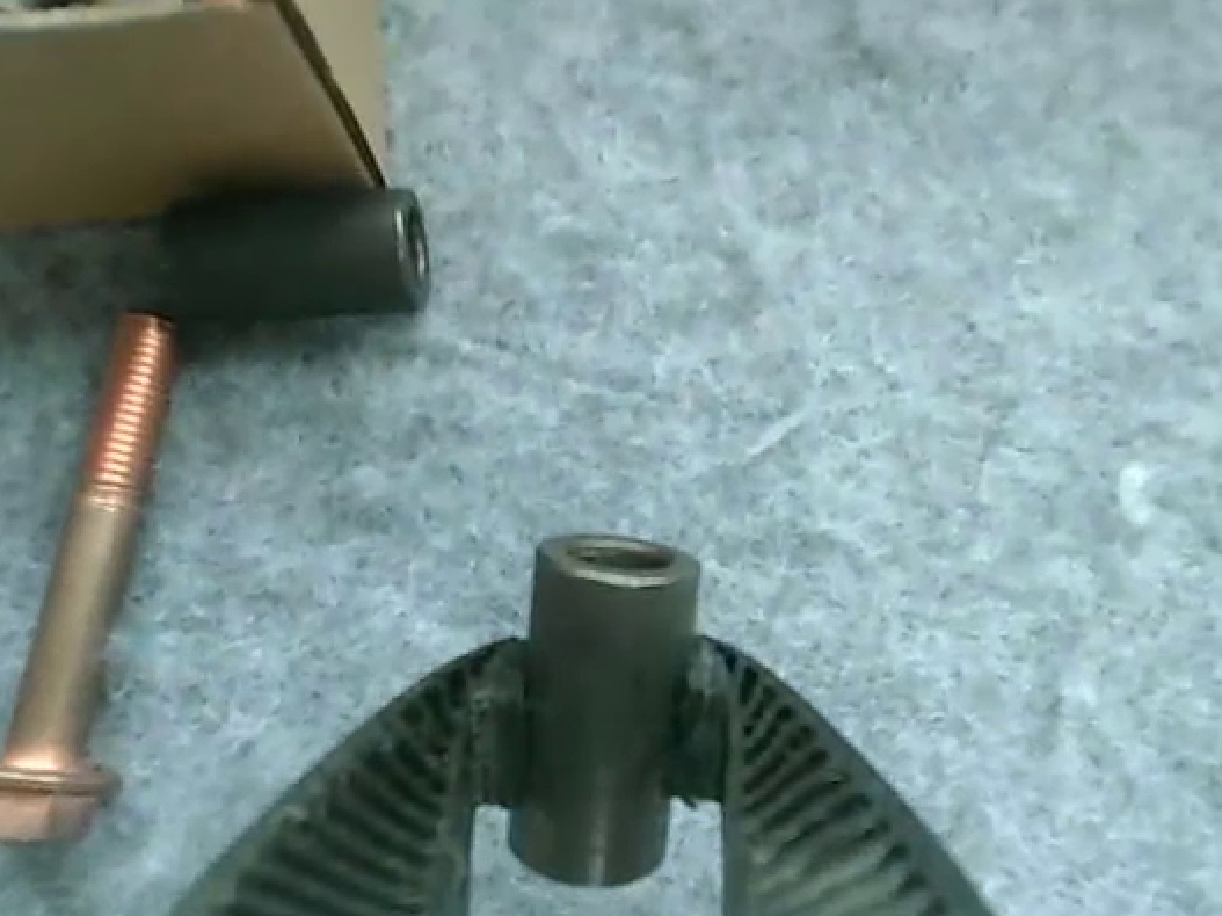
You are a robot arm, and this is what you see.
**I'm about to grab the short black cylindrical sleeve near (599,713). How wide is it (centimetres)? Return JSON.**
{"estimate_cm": 1.6}

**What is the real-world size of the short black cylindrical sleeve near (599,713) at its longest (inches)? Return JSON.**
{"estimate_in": 1.5}

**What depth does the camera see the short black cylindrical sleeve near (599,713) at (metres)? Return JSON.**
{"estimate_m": 0.109}

